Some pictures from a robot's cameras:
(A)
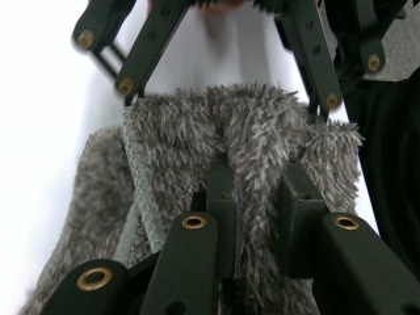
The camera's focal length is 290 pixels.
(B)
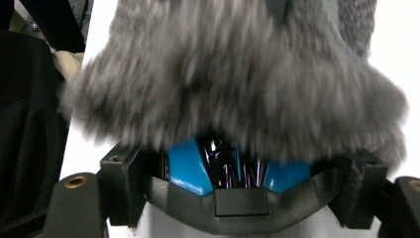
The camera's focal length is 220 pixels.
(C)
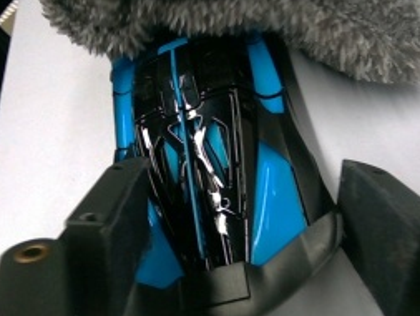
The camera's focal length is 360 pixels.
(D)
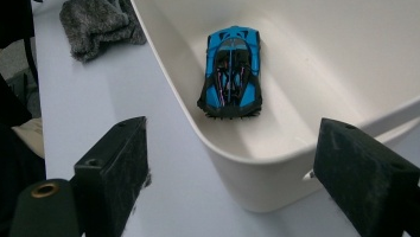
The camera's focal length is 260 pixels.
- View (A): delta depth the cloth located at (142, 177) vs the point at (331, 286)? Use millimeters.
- I'd say 26 millimeters.
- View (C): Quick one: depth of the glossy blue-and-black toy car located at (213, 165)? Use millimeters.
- Roughly 92 millimeters from the viewpoint.
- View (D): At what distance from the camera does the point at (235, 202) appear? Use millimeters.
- Somewhere near 251 millimeters.
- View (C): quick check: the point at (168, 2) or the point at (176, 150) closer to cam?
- Going with the point at (176, 150).
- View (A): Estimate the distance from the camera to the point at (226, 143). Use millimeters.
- Estimated at 85 millimeters.
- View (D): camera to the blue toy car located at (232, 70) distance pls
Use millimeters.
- I'd estimate 290 millimeters.
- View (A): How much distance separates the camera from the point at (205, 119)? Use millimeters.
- Depth: 87 millimeters.
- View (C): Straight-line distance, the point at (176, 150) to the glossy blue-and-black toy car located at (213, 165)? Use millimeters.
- Estimated: 11 millimeters.
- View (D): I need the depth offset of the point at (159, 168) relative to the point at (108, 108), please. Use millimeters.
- Around -55 millimeters, I think.
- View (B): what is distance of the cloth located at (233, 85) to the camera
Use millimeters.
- Around 57 millimeters.
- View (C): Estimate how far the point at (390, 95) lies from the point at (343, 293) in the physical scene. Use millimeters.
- About 70 millimeters.
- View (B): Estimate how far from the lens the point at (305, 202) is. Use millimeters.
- Its depth is about 64 millimeters.
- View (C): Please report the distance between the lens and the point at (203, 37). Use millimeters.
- It's roughly 112 millimeters from the lens.
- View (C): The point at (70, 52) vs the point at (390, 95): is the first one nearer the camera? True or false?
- false
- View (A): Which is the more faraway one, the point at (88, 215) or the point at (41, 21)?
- The point at (41, 21), by depth.
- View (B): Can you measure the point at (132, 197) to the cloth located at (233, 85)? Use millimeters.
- Around 47 millimeters, point to point.
